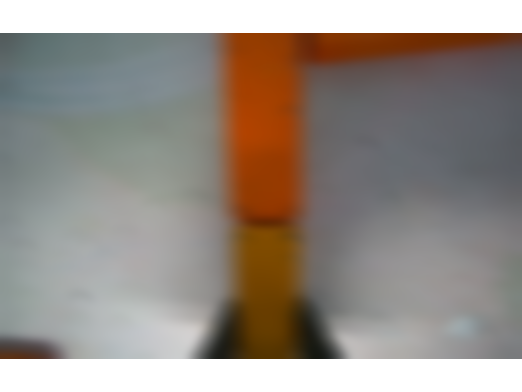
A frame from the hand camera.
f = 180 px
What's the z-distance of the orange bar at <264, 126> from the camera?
70 mm

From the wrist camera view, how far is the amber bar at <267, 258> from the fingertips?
33 mm

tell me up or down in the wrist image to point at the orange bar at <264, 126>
up

